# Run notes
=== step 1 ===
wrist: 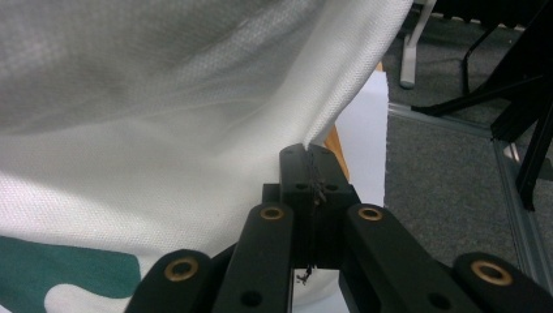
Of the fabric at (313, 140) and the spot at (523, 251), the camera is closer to the fabric at (313, 140).
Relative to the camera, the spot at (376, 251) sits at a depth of 2 inches.
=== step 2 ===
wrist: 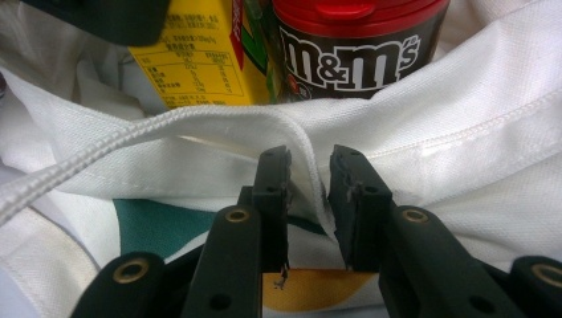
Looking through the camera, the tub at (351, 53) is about 4 inches away.
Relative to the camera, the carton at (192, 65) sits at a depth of 4 inches.
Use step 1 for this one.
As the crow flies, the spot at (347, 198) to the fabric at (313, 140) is 2 inches.
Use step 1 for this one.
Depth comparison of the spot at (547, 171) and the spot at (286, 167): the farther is the spot at (547, 171).
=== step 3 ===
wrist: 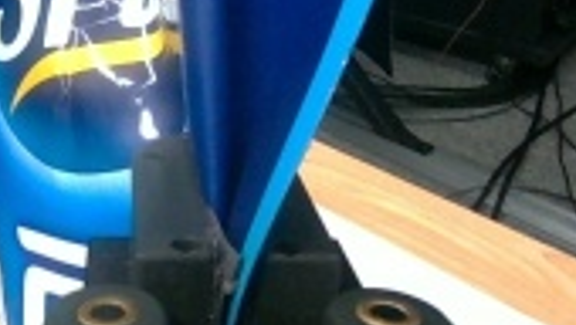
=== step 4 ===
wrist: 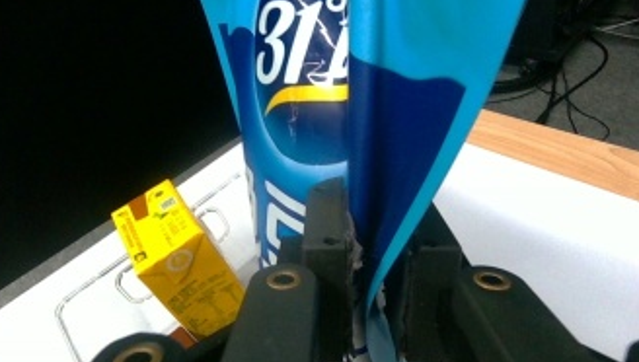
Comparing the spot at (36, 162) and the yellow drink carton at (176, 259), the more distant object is the spot at (36, 162).
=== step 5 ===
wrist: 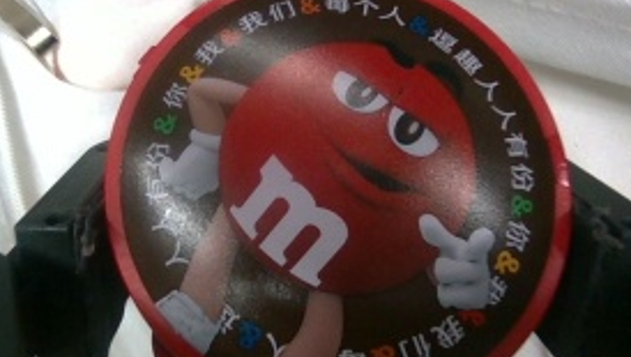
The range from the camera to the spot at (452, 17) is 3 inches.
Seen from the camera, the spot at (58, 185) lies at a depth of 3 inches.
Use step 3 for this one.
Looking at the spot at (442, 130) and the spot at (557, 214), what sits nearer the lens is the spot at (557, 214).
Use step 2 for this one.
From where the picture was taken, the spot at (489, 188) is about 4 inches away.
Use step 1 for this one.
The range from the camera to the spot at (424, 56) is 63 inches.
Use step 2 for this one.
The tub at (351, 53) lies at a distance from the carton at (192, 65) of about 2 inches.
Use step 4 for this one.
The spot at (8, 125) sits 38 inches from the camera.
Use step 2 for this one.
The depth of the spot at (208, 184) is 4 inches.
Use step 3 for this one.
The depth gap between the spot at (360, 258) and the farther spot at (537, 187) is 39 inches.
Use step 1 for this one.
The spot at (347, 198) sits 3 inches from the camera.
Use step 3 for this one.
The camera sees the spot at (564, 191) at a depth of 59 inches.
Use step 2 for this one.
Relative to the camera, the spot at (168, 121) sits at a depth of 3 inches.
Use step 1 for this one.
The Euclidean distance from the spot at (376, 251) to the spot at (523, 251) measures 47 inches.
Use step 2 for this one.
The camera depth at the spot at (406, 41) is 4 inches.
